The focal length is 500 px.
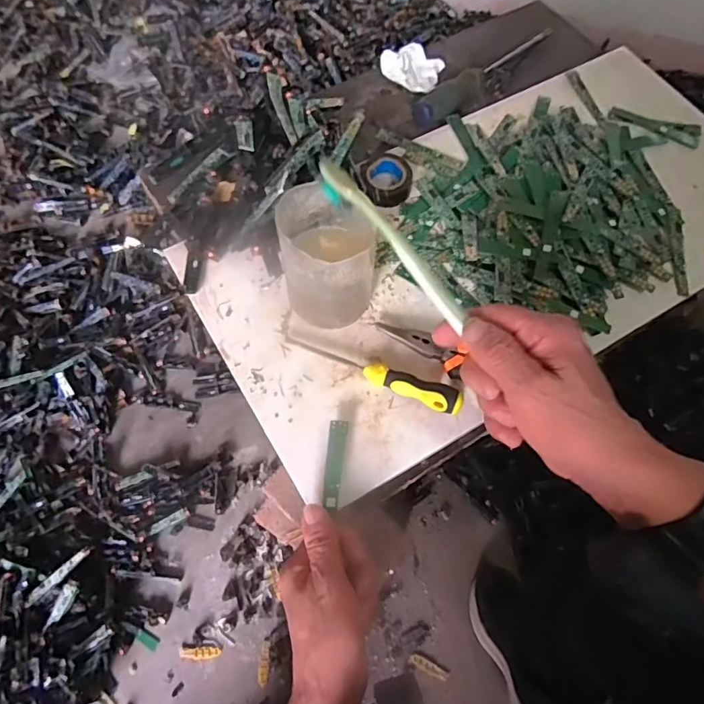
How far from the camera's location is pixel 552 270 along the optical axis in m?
0.462

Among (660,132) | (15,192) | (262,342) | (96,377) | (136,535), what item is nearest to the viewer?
(262,342)

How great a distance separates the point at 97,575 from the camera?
0.701m

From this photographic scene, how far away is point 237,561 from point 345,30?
46.65 inches

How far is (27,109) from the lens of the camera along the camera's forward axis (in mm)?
1122

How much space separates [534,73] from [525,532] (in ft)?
2.091

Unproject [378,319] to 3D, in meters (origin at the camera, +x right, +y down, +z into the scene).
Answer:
(0.024, -0.026, 0.451)

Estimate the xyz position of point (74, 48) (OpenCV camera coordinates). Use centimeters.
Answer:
(-64.4, -69.5, 123.3)

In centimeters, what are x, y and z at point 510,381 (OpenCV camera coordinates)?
(8.8, 1.8, 27.5)

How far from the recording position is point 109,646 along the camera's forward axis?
65.5cm

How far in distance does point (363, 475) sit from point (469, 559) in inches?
18.83

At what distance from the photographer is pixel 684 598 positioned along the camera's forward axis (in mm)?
252

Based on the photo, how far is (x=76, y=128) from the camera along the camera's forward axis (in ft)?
3.678

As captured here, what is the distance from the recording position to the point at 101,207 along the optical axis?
102.9 cm

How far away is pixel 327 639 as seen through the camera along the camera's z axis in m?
0.289

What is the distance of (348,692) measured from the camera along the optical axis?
280 millimetres

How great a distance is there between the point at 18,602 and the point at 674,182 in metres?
0.960

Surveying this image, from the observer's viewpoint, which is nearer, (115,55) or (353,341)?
(353,341)

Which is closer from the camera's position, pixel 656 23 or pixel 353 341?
pixel 353 341

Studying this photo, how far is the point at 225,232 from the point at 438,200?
0.210 m

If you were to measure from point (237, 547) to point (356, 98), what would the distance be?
640mm

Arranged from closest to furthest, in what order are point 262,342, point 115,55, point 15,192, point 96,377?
1. point 262,342
2. point 96,377
3. point 15,192
4. point 115,55

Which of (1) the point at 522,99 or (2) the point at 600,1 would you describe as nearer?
(1) the point at 522,99
